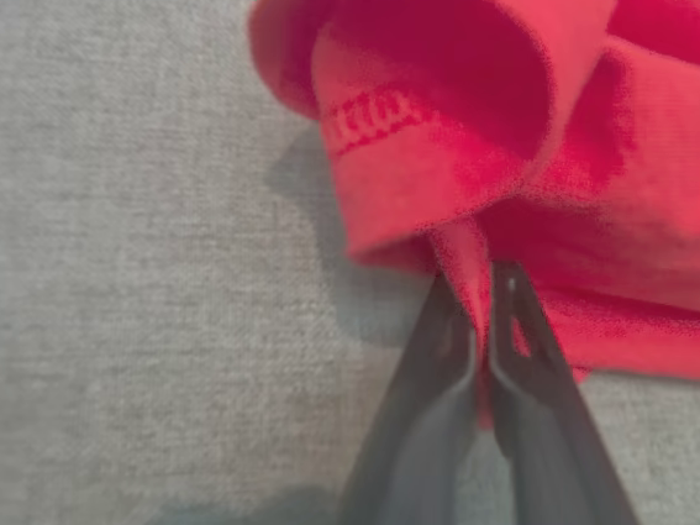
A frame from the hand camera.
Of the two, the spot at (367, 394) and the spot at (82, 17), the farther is the spot at (82, 17).
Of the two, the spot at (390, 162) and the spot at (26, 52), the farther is the spot at (26, 52).
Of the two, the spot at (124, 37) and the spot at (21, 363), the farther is the spot at (124, 37).
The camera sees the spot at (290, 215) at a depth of 111 millimetres.
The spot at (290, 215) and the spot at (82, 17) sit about 55 millimetres from each other.
